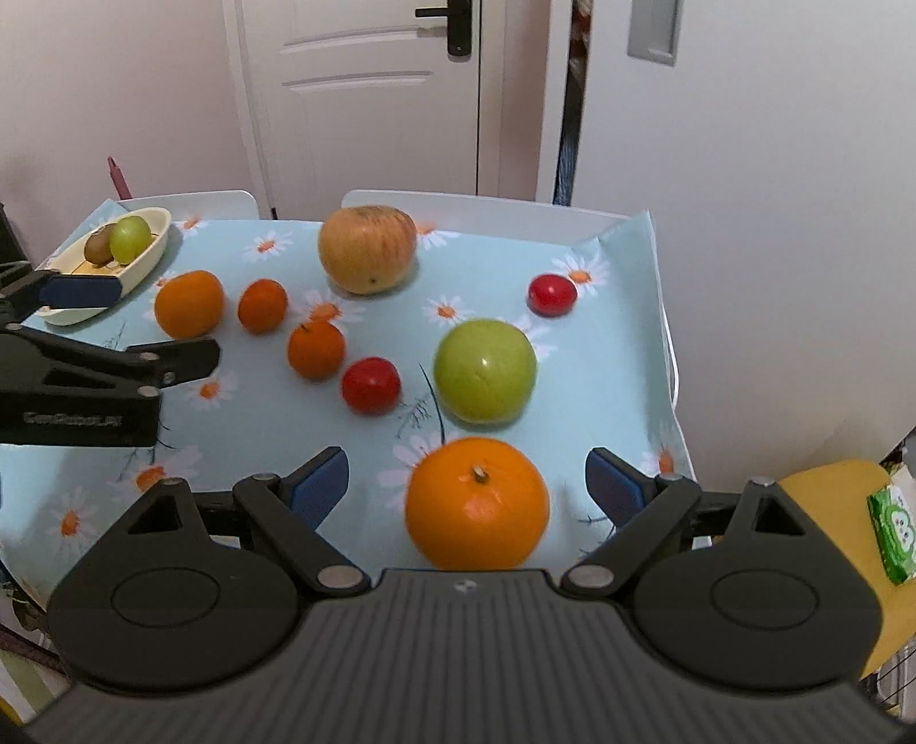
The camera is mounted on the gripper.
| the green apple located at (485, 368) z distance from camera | 20.7 centimetres |
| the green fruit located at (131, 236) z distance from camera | 33.6 centimetres |
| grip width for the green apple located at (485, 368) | 5.3 centimetres |
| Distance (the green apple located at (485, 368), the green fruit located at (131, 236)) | 40.2 centimetres |
